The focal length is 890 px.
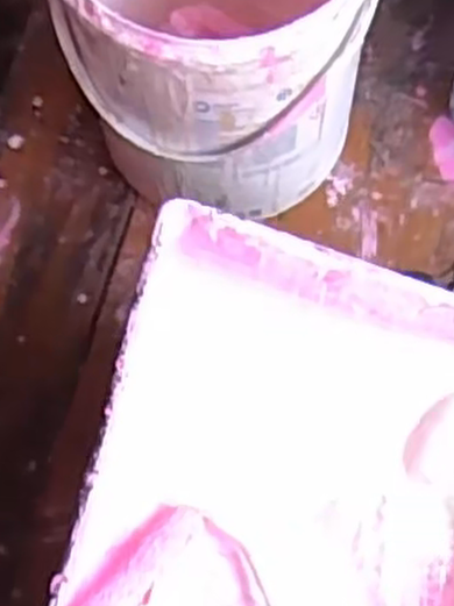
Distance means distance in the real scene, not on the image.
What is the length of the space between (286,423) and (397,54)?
314 mm

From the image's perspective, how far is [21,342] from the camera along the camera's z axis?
61.5 centimetres

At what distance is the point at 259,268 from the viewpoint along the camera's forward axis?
0.537 m

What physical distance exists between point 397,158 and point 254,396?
0.227 meters

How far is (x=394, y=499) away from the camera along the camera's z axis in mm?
510

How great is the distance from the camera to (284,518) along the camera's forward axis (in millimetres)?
494

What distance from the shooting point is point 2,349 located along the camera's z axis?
2.019ft

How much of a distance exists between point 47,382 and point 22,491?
7.6 centimetres

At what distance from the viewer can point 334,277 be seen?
52.4 centimetres

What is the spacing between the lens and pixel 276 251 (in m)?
0.516

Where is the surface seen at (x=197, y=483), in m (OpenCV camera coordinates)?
(-0.017, 0.101, 0.487)

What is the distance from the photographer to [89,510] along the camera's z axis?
0.427m

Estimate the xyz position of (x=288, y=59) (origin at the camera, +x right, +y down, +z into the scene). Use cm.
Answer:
(3.2, -12.2, 48.2)

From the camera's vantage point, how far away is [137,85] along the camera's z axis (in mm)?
517

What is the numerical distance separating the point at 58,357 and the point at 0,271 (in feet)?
0.252

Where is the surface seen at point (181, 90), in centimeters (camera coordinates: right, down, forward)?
(-2.4, -11.0, 50.0)

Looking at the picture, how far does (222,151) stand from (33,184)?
0.564 ft
